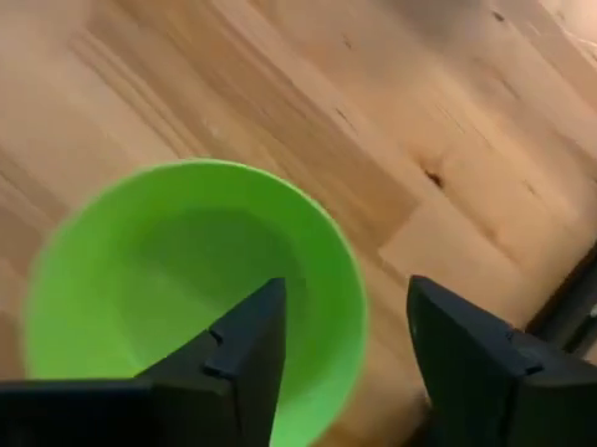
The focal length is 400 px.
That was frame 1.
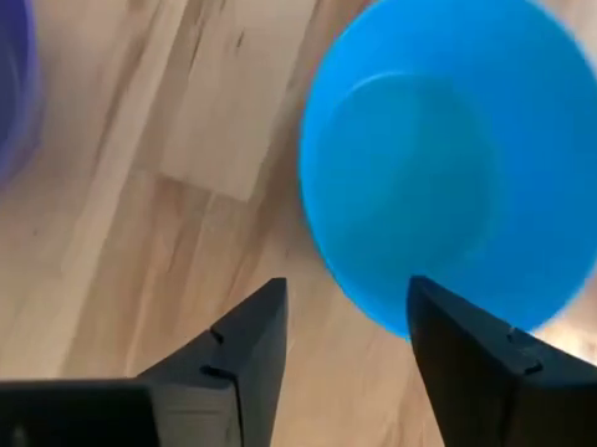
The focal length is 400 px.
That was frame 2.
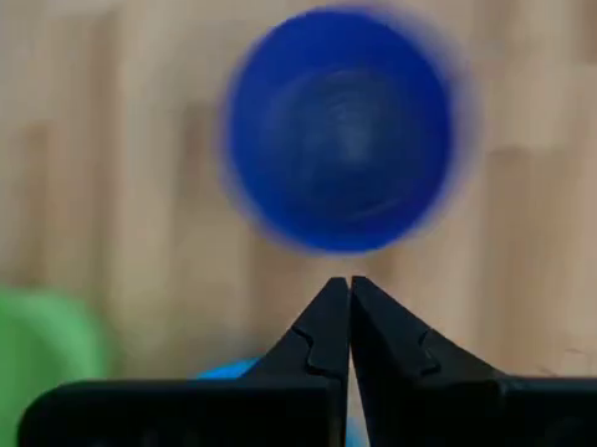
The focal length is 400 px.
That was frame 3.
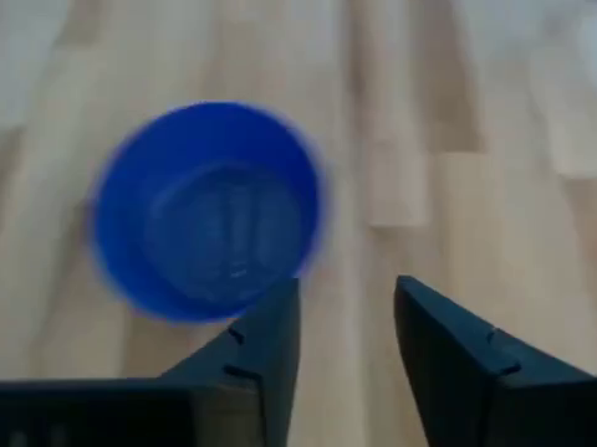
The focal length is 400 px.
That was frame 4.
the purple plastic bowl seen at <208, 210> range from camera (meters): 0.24
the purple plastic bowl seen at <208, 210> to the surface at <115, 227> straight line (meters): 0.05
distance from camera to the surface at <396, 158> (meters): 0.25
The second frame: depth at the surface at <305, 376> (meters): 0.16
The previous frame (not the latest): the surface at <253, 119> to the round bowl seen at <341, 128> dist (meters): 0.05
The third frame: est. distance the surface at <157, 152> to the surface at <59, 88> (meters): 0.08
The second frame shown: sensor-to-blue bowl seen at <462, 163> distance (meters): 0.17
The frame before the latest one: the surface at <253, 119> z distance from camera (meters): 0.23
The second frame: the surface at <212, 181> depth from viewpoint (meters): 0.15
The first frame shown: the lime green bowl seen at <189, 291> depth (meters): 0.19
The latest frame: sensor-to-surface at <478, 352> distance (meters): 0.07
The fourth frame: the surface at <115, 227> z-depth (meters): 0.22
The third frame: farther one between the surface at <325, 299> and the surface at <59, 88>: surface at <59, 88>
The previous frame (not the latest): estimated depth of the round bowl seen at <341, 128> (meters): 0.23
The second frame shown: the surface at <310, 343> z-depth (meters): 0.16
